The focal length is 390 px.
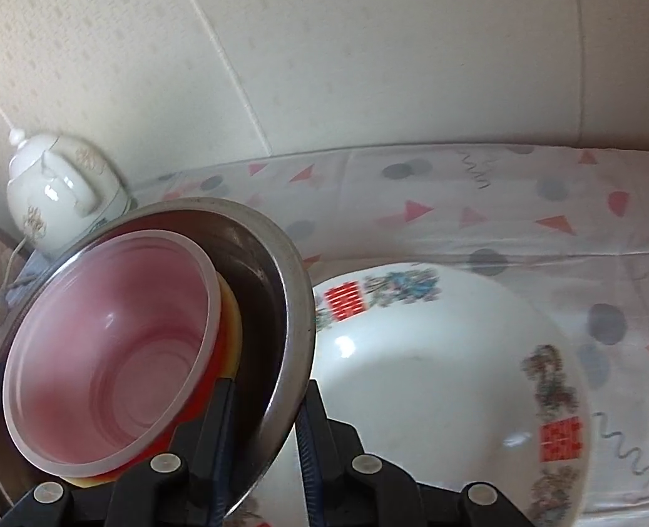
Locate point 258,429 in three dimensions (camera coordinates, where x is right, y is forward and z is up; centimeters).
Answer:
(-1.8, 10.3, -4.8)

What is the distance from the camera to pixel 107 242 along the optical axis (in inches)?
6.51

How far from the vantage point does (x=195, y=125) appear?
44.6cm

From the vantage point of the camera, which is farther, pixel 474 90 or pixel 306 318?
pixel 474 90

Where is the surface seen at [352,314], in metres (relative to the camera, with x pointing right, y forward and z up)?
(0.017, 0.228, -0.030)

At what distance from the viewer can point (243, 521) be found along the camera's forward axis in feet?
0.491

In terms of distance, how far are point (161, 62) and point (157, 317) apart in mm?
350

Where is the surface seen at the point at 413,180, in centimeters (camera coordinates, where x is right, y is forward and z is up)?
(8.7, 35.9, 7.9)

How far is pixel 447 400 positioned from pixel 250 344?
12.3 cm

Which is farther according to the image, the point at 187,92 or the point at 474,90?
the point at 187,92

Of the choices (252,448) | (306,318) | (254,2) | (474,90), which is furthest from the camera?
(474,90)

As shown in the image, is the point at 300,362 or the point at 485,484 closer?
the point at 485,484

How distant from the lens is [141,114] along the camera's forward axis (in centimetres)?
43.4

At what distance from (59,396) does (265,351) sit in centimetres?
11.0

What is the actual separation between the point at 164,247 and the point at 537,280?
243 millimetres

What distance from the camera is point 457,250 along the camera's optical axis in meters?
0.288

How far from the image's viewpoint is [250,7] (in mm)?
327

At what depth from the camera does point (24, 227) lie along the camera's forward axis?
1.203 feet

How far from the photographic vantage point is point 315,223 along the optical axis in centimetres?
35.3

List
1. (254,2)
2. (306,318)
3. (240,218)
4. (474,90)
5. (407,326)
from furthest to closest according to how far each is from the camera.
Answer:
(474,90) → (254,2) → (407,326) → (240,218) → (306,318)

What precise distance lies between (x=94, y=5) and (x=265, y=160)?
11.60 inches

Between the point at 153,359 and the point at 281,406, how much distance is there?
0.322ft

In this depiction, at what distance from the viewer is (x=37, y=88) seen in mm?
396
